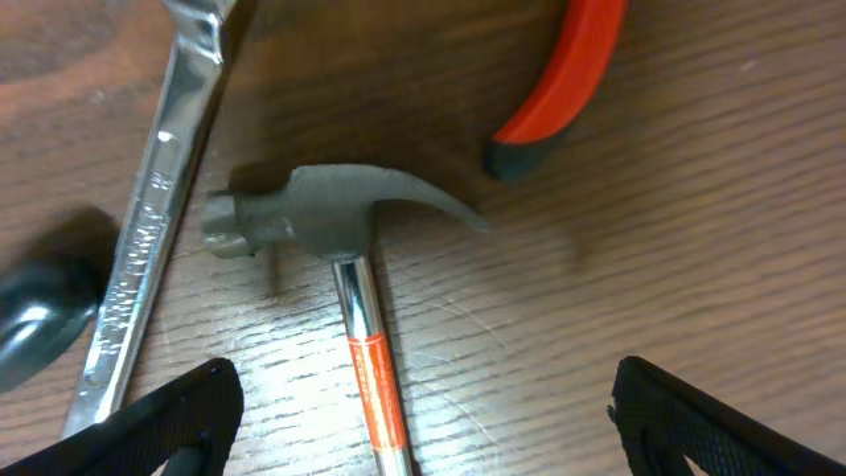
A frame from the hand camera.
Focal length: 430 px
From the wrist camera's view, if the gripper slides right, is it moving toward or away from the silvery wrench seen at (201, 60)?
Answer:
Away from
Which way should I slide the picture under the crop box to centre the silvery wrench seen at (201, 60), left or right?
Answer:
Right
